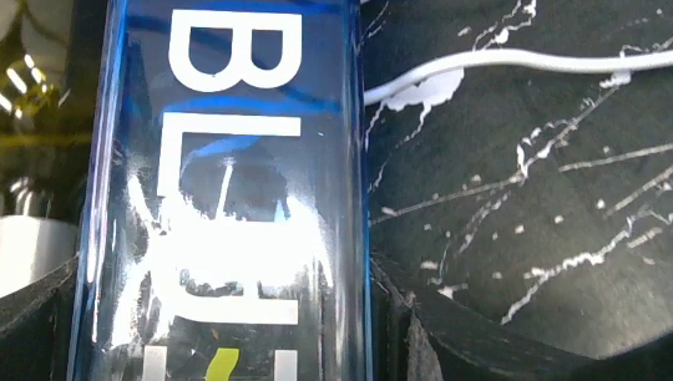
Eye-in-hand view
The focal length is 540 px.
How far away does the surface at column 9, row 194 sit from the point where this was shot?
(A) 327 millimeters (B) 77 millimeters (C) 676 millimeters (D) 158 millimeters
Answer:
(D) 158 millimeters
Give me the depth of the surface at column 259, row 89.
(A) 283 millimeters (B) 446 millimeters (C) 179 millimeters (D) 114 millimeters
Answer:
(D) 114 millimeters
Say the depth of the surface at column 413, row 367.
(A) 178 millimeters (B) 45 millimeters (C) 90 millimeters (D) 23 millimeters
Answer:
(C) 90 millimeters
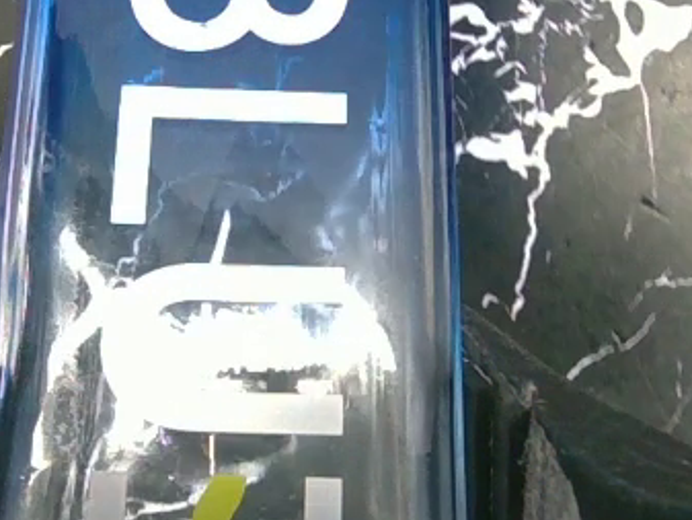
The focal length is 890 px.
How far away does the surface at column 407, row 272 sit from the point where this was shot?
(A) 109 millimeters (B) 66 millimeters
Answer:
(A) 109 millimeters
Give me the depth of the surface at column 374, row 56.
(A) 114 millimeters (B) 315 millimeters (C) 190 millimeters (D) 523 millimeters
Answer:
(A) 114 millimeters
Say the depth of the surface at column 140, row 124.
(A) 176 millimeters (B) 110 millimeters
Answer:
(B) 110 millimeters
